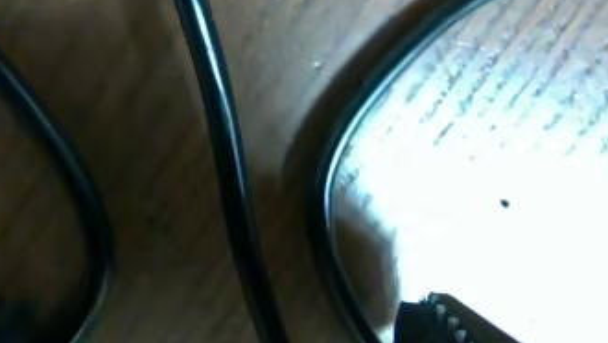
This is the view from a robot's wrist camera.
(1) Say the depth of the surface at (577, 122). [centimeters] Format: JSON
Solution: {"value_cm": 10.8}
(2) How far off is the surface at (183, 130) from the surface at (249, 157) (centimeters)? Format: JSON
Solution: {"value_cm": 1.2}
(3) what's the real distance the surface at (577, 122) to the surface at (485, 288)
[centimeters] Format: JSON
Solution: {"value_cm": 3.2}
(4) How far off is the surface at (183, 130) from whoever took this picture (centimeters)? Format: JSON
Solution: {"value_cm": 9.2}
